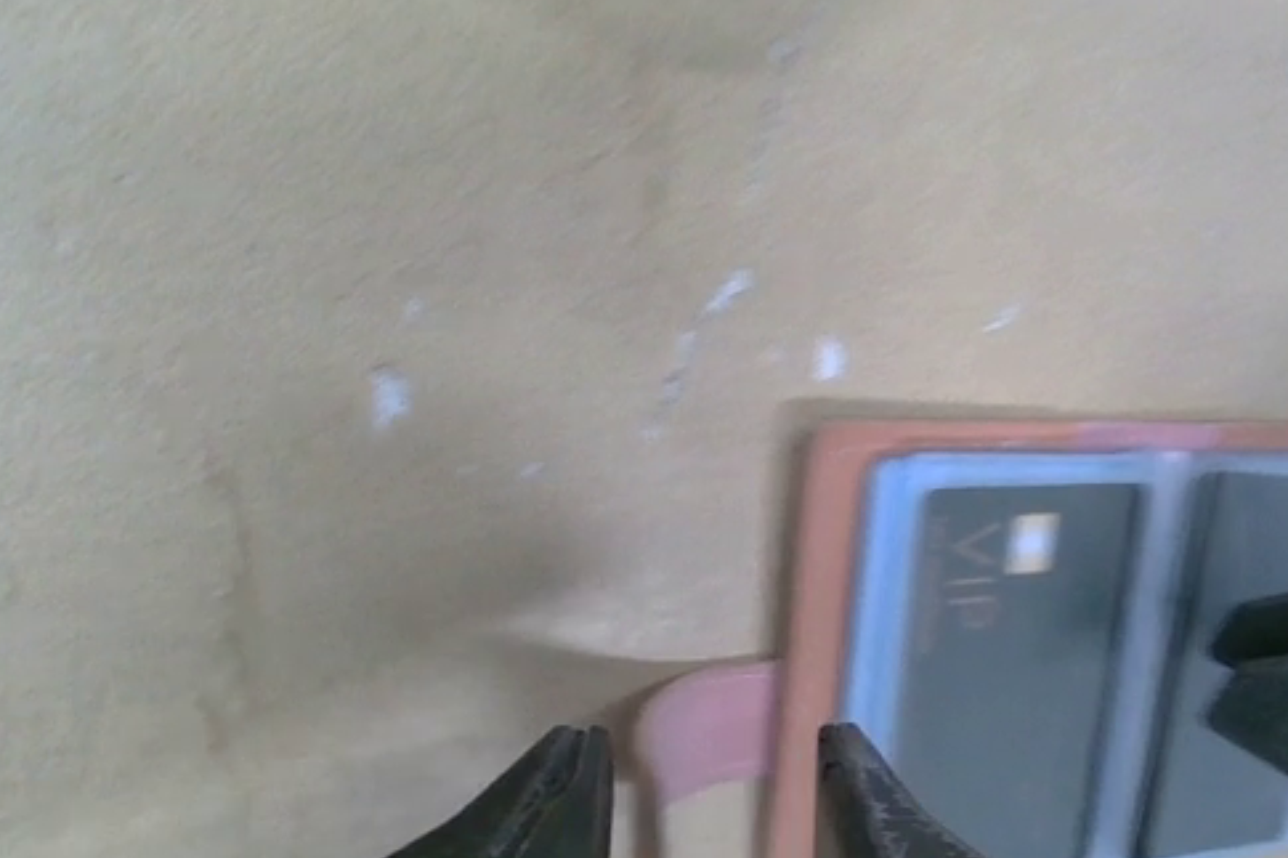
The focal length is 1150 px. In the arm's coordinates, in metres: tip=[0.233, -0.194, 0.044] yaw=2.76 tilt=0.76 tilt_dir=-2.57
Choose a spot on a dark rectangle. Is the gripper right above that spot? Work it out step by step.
Dark rectangle: at (1023, 545)
Spot straight below the gripper: (601, 664)
Offset right in the image ~ 0.078 m
Offset up in the image ~ 0.013 m
Image right, in the arm's axes = (cos(yaw), sin(yaw)) = (cos(2.76), sin(2.76)) = (-0.928, 0.372)
Image up, in the arm's axes = (-sin(yaw), cos(yaw)) = (-0.372, -0.928)
Move = offset right * image right + offset up * image up = 0.078 * (-0.928, 0.372) + 0.013 * (-0.372, -0.928) = (-0.077, 0.017) m
Goal = tip + move = (0.233, -0.194) + (-0.077, 0.017) = (0.156, -0.177) m
Length of the move = sqrt((-0.077)**2 + 0.017**2) = 0.079 m
Lined up (within 0.02 m)? 0.079 >= 0.02, so no
